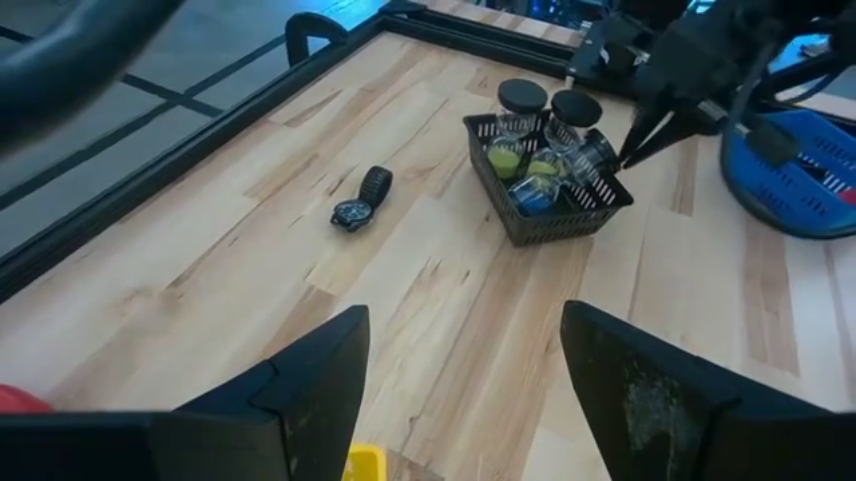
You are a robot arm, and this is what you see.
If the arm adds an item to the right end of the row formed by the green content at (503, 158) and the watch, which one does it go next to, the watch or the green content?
the green content
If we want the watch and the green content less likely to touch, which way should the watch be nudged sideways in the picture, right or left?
left
